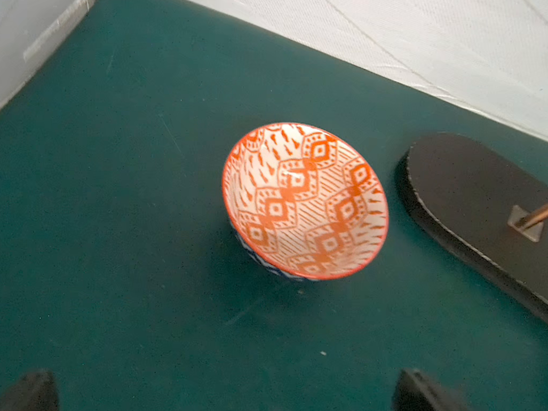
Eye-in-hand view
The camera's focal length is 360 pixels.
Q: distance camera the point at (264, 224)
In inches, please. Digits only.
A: 10.2
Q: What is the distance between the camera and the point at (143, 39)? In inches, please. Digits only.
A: 14.4
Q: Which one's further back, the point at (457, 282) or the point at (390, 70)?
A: point at (390, 70)
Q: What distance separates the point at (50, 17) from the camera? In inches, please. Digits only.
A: 13.6
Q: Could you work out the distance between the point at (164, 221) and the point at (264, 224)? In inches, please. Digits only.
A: 3.1
